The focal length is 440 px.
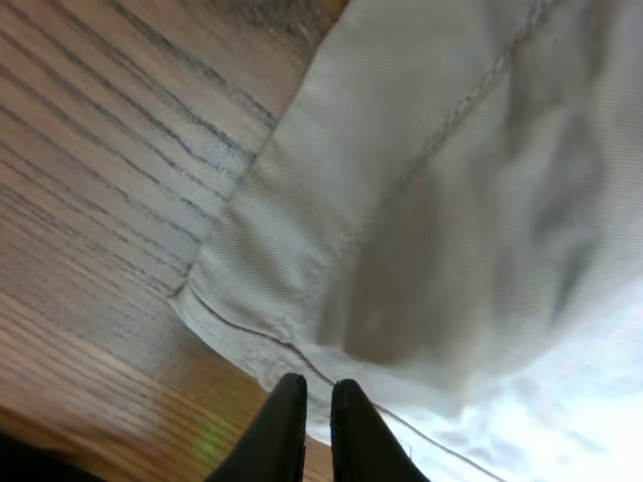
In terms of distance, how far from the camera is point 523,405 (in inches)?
5.00

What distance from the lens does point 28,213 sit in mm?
112

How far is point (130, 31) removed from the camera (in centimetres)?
8.4

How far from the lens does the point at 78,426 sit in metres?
0.168

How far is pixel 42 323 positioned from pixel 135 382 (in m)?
0.035

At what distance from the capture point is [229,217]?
0.345 feet

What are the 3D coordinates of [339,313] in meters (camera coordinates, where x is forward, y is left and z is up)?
(0.116, -0.005, -0.019)

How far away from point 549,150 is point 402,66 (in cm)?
3.5

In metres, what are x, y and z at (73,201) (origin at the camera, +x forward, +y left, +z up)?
(0.108, 0.062, 0.010)

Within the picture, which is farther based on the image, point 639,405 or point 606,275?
point 639,405

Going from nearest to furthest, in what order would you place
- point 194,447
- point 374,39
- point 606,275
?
point 374,39 < point 606,275 < point 194,447

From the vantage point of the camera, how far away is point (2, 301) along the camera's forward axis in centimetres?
13.3

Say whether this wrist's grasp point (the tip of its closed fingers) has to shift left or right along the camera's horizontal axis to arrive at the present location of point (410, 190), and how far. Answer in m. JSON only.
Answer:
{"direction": "right", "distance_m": 0.021}

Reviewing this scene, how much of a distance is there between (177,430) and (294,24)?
14.5 centimetres

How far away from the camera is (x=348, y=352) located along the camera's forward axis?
4.79 inches

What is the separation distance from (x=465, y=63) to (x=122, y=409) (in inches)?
6.17

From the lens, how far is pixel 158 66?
0.087m

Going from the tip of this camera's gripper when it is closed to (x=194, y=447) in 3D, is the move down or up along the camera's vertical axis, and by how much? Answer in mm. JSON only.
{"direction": "down", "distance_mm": 45}

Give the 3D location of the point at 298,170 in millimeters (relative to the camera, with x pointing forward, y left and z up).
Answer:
(96, 5, 16)

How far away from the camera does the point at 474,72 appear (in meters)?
0.081

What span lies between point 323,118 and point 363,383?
7.9cm

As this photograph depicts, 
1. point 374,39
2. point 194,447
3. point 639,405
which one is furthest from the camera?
point 194,447

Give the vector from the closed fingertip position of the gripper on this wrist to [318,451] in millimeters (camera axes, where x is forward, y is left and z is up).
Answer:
(61, 0, -42)

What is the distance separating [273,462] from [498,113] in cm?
7.4

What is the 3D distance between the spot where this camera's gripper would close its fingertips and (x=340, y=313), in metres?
0.026

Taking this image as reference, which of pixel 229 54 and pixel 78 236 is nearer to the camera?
pixel 229 54

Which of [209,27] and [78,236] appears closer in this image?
[209,27]
